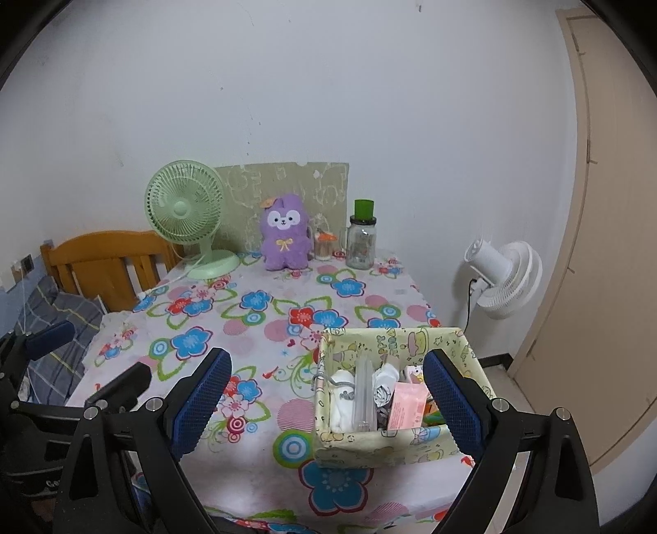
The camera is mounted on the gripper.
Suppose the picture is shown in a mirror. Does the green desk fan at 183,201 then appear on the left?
No.

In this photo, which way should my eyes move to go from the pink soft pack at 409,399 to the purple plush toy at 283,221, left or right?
Left.

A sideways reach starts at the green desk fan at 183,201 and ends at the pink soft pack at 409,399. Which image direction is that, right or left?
Right.

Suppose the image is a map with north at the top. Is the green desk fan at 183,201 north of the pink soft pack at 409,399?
Yes.

